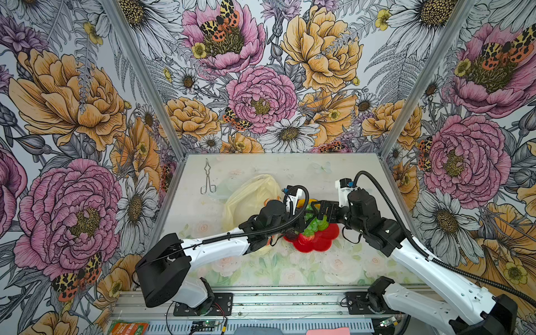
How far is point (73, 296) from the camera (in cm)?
60.0
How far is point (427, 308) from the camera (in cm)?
52.9
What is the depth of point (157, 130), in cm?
103.9
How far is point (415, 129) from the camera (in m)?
1.012
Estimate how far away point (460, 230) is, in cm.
76.8
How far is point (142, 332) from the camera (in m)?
0.694
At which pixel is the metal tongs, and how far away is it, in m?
(207, 168), 1.179 m
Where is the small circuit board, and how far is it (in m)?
(204, 323), 0.719 m
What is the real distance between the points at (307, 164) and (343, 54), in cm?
55.6
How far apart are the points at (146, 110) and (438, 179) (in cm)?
128.2
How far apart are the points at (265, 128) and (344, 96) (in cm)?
42.2
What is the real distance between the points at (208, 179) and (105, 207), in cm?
46.8
